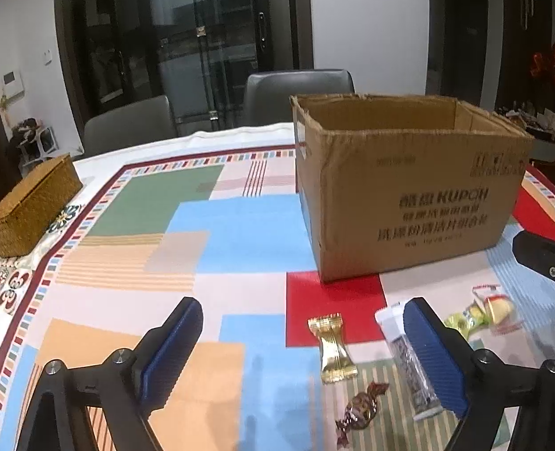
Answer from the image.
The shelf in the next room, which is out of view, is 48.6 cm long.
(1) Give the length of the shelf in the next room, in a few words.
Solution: 48.6 cm
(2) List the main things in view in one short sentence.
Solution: A big cardboard box, several small wrapped items, a patterned tablecloth, dark chairs, a woven basket and dark gripper fingers are in view.
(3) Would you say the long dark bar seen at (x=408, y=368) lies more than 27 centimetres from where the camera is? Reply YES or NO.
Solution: NO
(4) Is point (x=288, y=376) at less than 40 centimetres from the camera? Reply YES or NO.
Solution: YES
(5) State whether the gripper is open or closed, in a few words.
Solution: It is open.
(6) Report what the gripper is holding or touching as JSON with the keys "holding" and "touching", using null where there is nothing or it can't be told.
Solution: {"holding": null, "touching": null}
